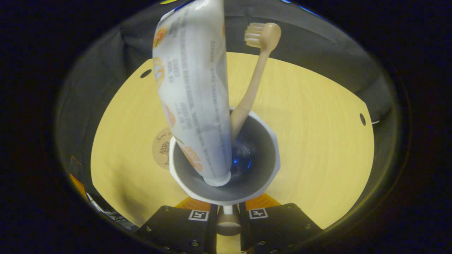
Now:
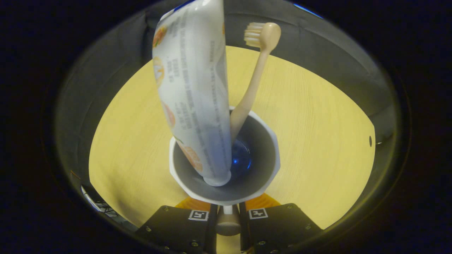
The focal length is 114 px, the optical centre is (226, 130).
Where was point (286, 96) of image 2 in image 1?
[241, 84]
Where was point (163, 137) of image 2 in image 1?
[137, 137]
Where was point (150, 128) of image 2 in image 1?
[129, 131]
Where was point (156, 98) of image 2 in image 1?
[133, 107]
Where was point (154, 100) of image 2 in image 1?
[132, 109]
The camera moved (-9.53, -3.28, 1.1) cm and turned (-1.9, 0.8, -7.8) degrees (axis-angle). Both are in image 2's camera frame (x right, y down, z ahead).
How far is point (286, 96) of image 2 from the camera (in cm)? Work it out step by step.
Match in image 1: (241, 84)
Lens distortion: too large to triangulate
Estimated depth ≈ 23.7 cm
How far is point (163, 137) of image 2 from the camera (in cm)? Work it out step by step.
Match in image 1: (137, 137)
Lens distortion: too large to triangulate
Estimated depth ≈ 20.2 cm
